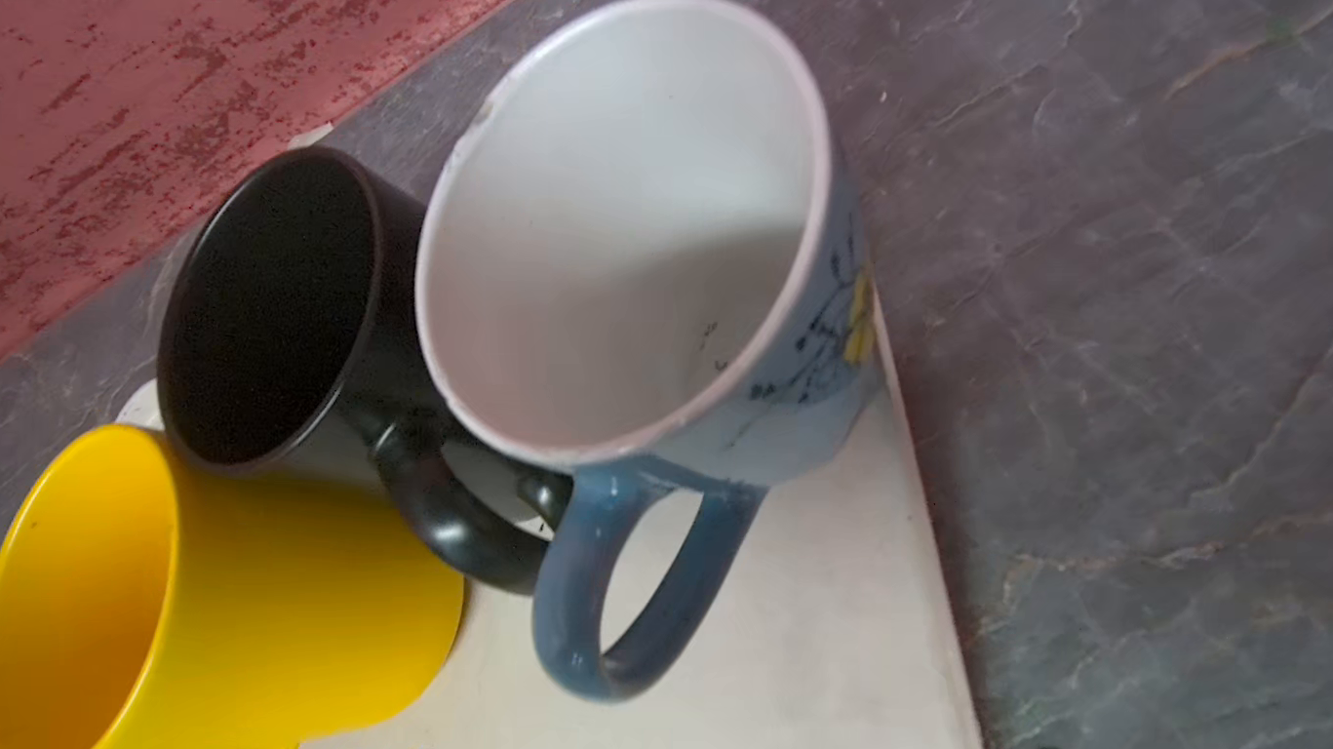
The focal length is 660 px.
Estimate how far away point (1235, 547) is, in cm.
15.6
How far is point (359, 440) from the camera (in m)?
0.15
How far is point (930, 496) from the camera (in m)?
0.18
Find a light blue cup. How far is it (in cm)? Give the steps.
Location: (660, 95)
Endpoints: (551, 37), (742, 540)
Apparent size = sqrt((742 - 551)^2 + (540 - 37)^2) = 538 px
Real size ≈ 11.4 cm
Depth = focal length * real size / apparent size = 660 * 11.4 / 538 = 14.0 cm
